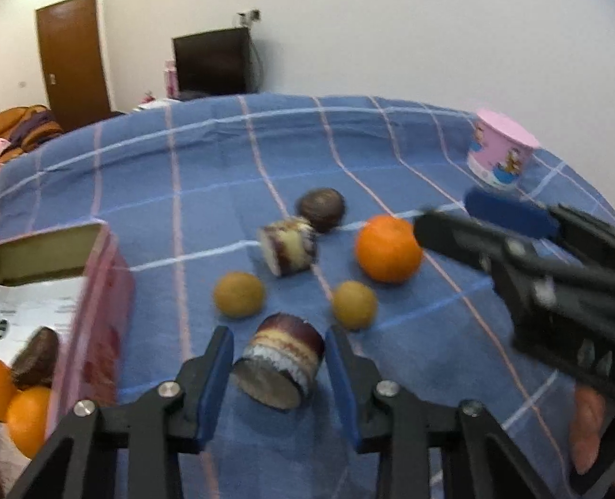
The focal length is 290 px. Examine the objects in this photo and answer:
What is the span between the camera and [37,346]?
0.309 feet

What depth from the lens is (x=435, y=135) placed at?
0.367 m

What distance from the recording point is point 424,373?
13.9 cm

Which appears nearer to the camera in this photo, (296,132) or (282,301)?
(282,301)

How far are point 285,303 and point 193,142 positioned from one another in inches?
8.43

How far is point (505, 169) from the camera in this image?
309 millimetres

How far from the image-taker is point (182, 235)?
0.210 m

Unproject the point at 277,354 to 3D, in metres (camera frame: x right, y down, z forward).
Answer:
(-0.011, 0.041, 0.107)

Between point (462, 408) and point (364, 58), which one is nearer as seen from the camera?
point (462, 408)

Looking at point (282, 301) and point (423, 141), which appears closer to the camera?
point (282, 301)

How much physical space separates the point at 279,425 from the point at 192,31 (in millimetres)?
2339

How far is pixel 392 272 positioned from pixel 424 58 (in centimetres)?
107.1

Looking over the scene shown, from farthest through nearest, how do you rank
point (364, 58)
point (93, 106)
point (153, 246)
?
point (93, 106) → point (364, 58) → point (153, 246)

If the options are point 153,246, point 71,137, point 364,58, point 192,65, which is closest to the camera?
point 153,246

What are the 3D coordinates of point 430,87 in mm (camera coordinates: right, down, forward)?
(478, -609, 904)

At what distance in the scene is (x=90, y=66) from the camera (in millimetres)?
2495

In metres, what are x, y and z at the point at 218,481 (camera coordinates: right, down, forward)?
(-0.035, 0.099, 0.090)

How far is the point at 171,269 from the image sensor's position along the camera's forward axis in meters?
0.182

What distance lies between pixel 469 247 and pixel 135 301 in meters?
0.185

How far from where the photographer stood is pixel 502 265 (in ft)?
0.278

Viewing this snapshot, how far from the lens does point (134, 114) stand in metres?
0.275

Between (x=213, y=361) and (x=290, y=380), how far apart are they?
3.1cm

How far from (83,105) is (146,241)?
4.335m
